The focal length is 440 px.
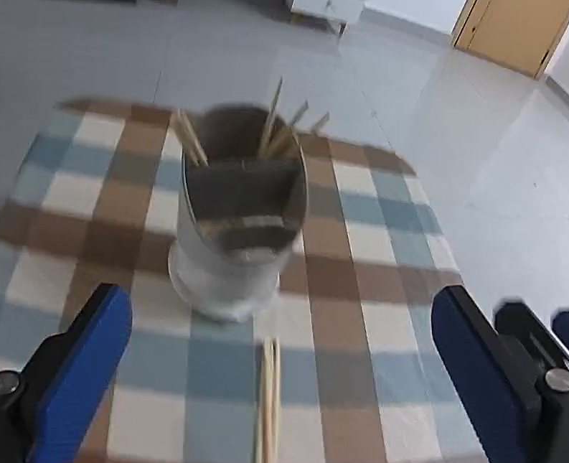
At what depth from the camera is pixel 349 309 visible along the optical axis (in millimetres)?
491

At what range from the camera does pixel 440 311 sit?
0.366 ft

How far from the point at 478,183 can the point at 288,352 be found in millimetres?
1280

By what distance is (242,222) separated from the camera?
0.414m

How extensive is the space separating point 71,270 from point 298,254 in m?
0.259

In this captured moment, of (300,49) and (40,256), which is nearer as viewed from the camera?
(40,256)

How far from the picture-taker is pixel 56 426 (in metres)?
0.073

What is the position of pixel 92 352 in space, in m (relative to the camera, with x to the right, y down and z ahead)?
(-0.044, 0.029, 0.094)

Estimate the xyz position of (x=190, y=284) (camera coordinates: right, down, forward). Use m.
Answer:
(-0.087, 0.050, 0.405)

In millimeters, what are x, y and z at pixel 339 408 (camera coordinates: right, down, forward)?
(53, 173, 406)

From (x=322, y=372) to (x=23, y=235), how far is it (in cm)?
34.5

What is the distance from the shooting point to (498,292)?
111.4cm

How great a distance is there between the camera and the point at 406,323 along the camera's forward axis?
1.641 ft

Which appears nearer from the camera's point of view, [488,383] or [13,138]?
[488,383]

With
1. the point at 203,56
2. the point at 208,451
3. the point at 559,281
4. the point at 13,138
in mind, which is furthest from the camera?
the point at 203,56

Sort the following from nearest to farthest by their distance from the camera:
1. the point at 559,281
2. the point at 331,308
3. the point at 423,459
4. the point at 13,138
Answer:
the point at 423,459
the point at 331,308
the point at 13,138
the point at 559,281

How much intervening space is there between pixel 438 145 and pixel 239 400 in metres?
1.416

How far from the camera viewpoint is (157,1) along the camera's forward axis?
1735 millimetres

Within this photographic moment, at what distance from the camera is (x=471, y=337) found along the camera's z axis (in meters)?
0.094

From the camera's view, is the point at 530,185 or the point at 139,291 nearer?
the point at 139,291

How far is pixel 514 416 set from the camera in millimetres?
74

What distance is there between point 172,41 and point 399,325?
1426 mm

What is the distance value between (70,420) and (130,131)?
560mm
